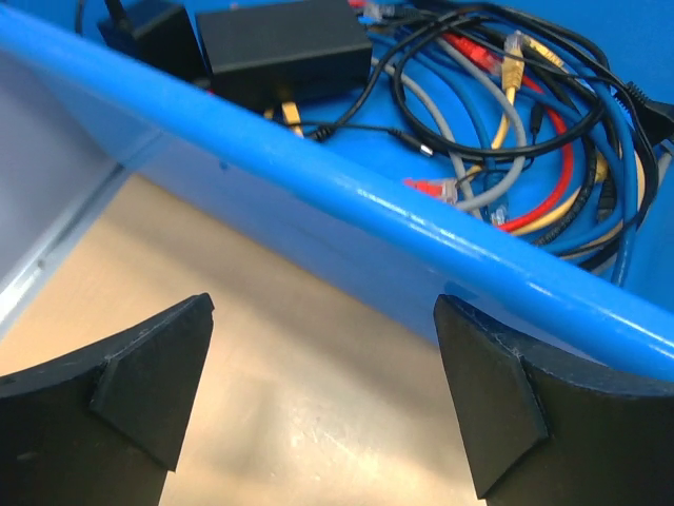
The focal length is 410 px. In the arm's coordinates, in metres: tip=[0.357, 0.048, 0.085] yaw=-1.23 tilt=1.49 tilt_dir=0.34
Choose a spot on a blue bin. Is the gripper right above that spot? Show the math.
Blue bin: at (421, 222)
Where the gripper would land: (330, 366)
Offset right in the image ≈ 0.029 m
Offset up in the image ≈ -0.003 m
Image right, in the arm's axes = (cos(yaw), sin(yaw)) = (cos(-1.23), sin(-1.23)) = (0.334, -0.942)
Image up, in the arm's axes = (-sin(yaw), cos(yaw)) = (0.942, 0.334)
Move = offset right × image right + offset up × image up = 0.029 × (0.334, -0.942) + (-0.003) × (0.942, 0.334) = (0.007, -0.028) m
Goal = tip + move = (0.357, 0.048) + (0.007, -0.028) = (0.364, 0.020) m
Length of the move = √(0.007² + (-0.028)²) = 0.029 m
Lined up (within 0.02 m)? 0.029 ≥ 0.02, so no
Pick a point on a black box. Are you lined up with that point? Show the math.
Black box: at (284, 47)
Where the gripper would land: (330, 366)
Offset right in the image ≈ -0.027 m
Offset up in the image ≈ 0.179 m
Image right, in the arm's axes = (cos(yaw), sin(yaw)) = (cos(-1.23), sin(-1.23)) = (0.334, -0.942)
Image up, in the arm's axes = (-sin(yaw), cos(yaw)) = (0.942, 0.334)
Move = offset right × image right + offset up × image up = -0.027 × (0.334, -0.942) + 0.179 × (0.942, 0.334) = (0.160, 0.085) m
Goal = tip + move = (0.357, 0.048) + (0.160, 0.085) = (0.517, 0.133) m
Length of the move = √(0.160² + 0.085²) = 0.181 m
Lined up (within 0.02 m)? 0.181 ≥ 0.02, so no
